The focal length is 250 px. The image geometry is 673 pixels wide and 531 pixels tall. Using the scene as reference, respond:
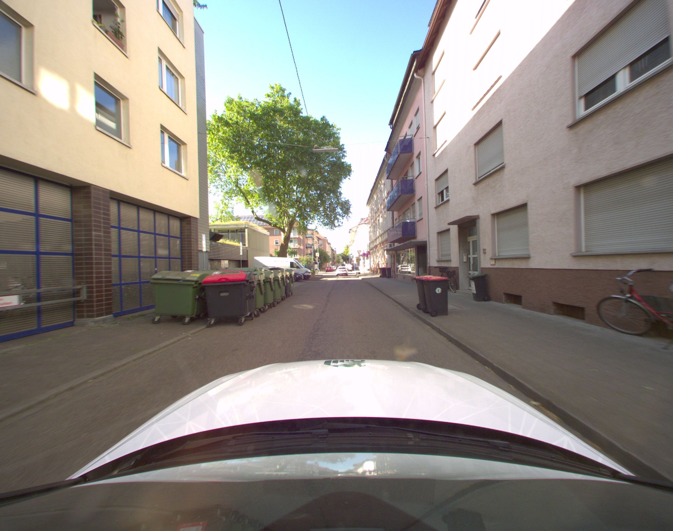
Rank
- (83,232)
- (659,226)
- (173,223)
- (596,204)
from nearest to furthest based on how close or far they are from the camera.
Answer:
(659,226)
(596,204)
(83,232)
(173,223)

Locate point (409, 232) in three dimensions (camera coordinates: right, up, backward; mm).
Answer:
(4512, 2032, -16716)

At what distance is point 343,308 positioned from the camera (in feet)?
29.9

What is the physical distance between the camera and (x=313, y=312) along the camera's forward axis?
27.6 feet

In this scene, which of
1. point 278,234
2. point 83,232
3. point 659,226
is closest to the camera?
point 659,226

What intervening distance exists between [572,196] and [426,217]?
902 centimetres

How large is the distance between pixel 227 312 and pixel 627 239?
880cm

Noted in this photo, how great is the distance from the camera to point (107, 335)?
5.84 m

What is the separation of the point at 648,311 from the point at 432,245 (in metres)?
9.93

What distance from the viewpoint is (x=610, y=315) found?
15.4 ft

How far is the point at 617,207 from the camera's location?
469 centimetres

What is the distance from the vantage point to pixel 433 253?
45.0ft

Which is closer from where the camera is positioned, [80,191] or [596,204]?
[596,204]

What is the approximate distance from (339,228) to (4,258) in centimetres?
3617

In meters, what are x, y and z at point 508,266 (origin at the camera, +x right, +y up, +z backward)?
(5.02, -0.09, -7.56)

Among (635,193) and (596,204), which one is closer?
(635,193)

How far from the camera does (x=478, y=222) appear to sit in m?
9.06

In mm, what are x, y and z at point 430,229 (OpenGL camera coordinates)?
(4969, 1902, -14038)

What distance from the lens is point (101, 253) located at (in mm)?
6810

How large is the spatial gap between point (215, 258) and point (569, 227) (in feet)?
86.4

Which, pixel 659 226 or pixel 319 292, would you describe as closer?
pixel 659 226

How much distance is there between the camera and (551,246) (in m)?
5.99

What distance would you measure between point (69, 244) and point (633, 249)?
40.7 ft
